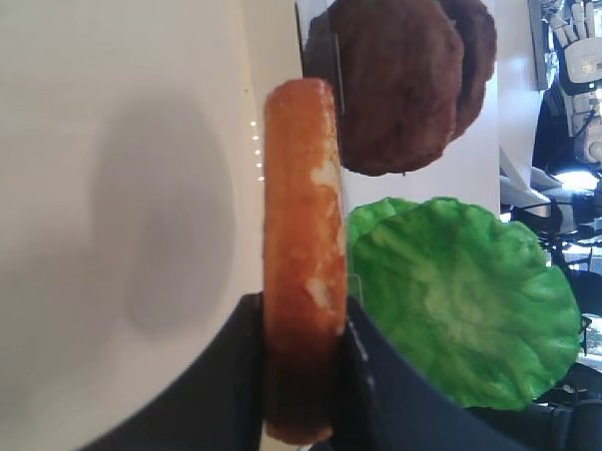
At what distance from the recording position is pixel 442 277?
263 millimetres

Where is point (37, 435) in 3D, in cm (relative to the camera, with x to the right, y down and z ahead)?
(-8.4, 6.7, 15.9)

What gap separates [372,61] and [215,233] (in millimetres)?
107

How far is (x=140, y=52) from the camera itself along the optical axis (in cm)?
18.1

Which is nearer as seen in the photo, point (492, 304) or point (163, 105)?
point (163, 105)

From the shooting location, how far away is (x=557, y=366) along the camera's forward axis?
24.1 centimetres

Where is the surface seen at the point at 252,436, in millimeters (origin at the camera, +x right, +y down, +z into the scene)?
(-9, 38, 92)

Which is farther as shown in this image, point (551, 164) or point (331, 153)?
point (551, 164)

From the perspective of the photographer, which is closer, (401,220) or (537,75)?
(401,220)

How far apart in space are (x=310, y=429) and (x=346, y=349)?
0.02 metres

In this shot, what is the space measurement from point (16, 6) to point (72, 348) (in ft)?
0.36

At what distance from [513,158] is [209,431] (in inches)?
39.86

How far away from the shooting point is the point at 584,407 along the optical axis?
41.5 centimetres

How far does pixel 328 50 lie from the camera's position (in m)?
0.24

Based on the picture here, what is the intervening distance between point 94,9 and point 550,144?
1.28m

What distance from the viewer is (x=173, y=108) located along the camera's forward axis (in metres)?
0.19

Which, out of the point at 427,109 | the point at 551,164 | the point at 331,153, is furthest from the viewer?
the point at 551,164

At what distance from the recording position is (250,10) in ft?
0.73

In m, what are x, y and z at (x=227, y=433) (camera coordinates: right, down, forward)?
(-0.010, 0.027, 0.065)

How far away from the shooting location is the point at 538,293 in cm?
23.8

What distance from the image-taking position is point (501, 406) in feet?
0.86

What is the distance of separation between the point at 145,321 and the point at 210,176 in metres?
0.07

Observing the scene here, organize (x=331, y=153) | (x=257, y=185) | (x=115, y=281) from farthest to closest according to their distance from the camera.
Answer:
(x=257, y=185)
(x=115, y=281)
(x=331, y=153)
